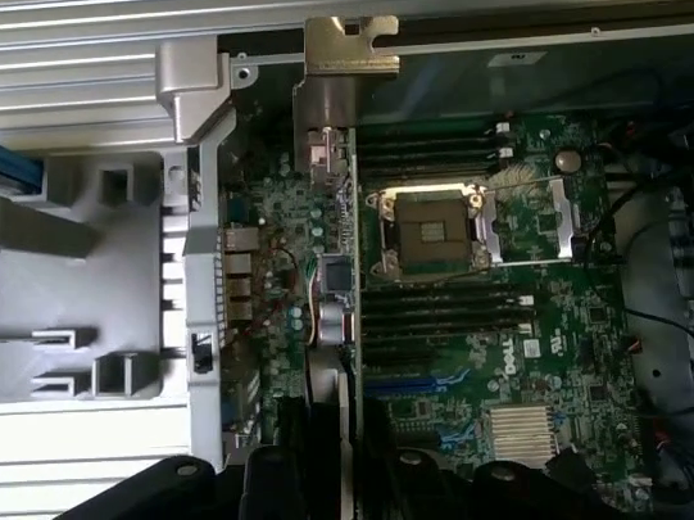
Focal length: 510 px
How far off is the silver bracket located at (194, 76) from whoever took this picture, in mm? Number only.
270
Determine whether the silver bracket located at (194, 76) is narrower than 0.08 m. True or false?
true
